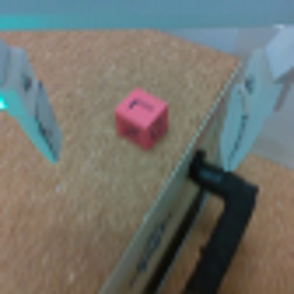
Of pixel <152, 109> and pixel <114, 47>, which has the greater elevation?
It's pixel <152, 109>.

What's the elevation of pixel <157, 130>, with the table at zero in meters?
It's 0.017 m up.

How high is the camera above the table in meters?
The camera is at 0.281 m.

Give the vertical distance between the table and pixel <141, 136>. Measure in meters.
Its height is 0.021 m.

